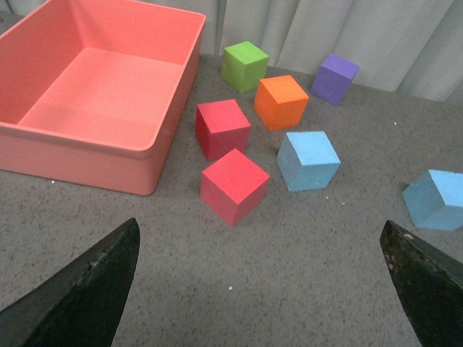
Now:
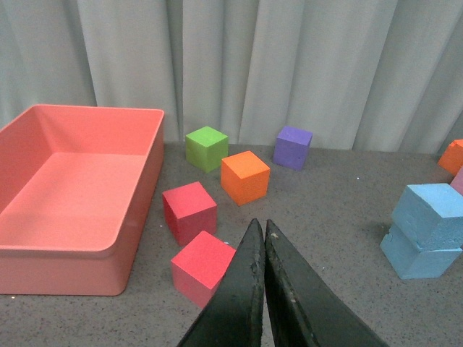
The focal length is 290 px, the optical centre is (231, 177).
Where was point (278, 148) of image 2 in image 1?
[319, 78]
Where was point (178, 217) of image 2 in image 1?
[211, 132]
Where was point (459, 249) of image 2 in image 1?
out of view
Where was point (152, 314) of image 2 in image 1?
[177, 217]
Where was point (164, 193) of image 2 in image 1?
[199, 105]
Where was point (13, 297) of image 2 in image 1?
[53, 182]
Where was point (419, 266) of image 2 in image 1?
[438, 218]
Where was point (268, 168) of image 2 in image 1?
[306, 97]
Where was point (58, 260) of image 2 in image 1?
[97, 154]
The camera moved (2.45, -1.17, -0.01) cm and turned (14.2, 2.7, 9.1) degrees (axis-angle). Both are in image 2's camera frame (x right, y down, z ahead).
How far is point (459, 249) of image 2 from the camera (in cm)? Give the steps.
Same point in image 1: out of view, so can't triangulate
Depth ≈ 36.1 cm
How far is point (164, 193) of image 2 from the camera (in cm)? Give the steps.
Same point in image 1: (199, 105)
Lens distortion: small
With the camera's turn undone = (199, 105) rotated by (-14.2, -2.7, -9.1) degrees = (181, 185)
Disparity in x = 181 - 164 = 17 px
Pixels from centre = 181 - 231 = -50 px
Depth = (focal length × move right - pixels from centre × move ahead) / disparity = (290 × 2.45 - (-50) × (-0.01)) / 17 = (710.5 - 0.5) / 17 = 710 / 17 = 41.8 cm
